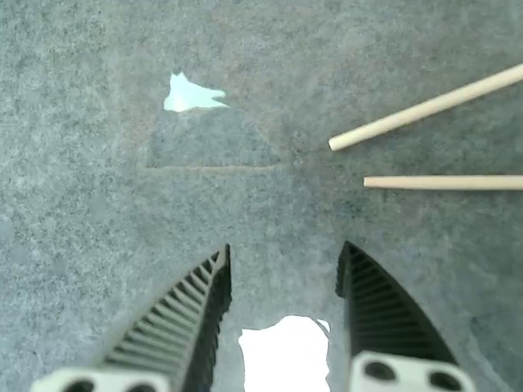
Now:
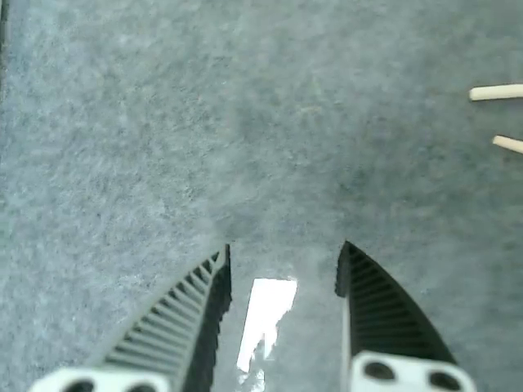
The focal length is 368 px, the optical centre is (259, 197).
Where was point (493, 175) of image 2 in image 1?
[377, 212]
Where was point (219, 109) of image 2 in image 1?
[115, 219]
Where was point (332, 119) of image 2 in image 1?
[216, 201]
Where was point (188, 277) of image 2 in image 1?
on the gripper
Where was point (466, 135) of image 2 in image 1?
[339, 181]
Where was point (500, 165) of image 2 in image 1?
[380, 201]
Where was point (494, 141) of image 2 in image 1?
[366, 180]
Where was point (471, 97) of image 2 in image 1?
[331, 146]
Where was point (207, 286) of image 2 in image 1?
on the gripper
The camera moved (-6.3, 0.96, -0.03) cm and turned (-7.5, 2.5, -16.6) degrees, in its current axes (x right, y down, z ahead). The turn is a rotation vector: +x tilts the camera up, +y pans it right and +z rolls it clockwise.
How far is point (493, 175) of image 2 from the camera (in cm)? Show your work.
In image 1: (377, 212)
Lens distortion: small
Corrected for the turn = (377, 212) rotated by (7.5, -2.5, 16.6) degrees = (357, 195)
Disparity in x = 357 - 493 = -136 px
Pixels from centre = 357 - 259 = 98 px
Depth = (focal length * move right - pixels from centre * move ahead) / disparity = (368 * (-6.3) - 98 * (-0.03)) / (-136) = (-2318.4 - (-2.94)) / (-136) = -2315.46 / (-136) = 17.0 cm
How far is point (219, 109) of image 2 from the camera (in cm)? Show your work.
In image 1: (115, 219)
Lens distortion: small
Corrected for the turn = (115, 219) rotated by (7.5, -2.5, 16.6) degrees = (102, 126)
Disparity in x = 102 - 219 = -117 px
Pixels from centre = 102 - 259 = -157 px
Depth = (focal length * move right - pixels from centre * move ahead) / disparity = (368 * (-6.3) - (-157) * (-0.03)) / (-117) = (-2318.4 - 4.71) / (-117) = -2323.11 / (-117) = 19.9 cm
